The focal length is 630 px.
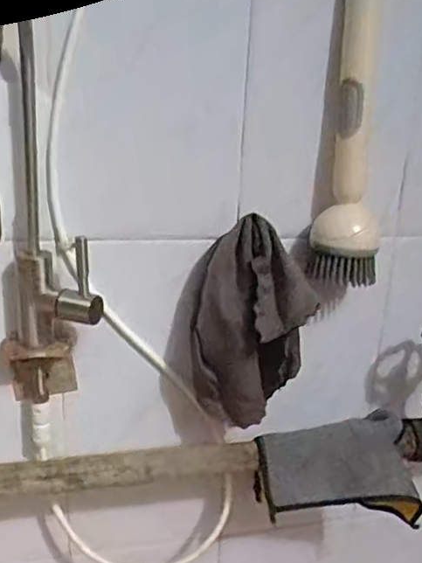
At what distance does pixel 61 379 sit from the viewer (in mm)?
530

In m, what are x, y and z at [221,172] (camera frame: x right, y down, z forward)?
(0.009, -0.088, 0.518)

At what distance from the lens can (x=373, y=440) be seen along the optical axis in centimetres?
53.5

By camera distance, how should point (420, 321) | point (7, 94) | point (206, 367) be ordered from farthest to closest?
point (420, 321), point (206, 367), point (7, 94)

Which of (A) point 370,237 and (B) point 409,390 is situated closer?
(A) point 370,237

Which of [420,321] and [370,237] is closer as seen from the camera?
[370,237]

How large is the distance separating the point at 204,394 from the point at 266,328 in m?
0.092

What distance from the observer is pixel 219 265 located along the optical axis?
0.503 meters

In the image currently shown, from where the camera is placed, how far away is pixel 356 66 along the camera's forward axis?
0.484 m

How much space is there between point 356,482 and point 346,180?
0.820 feet

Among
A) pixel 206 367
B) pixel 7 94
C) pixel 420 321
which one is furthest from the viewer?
pixel 420 321

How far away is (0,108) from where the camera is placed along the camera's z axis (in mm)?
462

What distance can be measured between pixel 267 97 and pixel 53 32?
0.532 ft

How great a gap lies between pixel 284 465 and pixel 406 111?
31.4cm

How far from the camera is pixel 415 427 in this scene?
55.3 centimetres

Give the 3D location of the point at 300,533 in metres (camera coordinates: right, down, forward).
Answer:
(0.093, 0.264, 0.650)

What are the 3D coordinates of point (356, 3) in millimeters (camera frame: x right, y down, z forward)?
(107, -205, 478)

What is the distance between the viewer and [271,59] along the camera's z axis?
0.486 m

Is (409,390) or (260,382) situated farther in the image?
(409,390)

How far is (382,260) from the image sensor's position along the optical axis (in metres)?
0.568

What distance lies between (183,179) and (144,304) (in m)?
0.153

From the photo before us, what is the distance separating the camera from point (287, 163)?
519 millimetres

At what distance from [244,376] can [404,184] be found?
8.53 inches
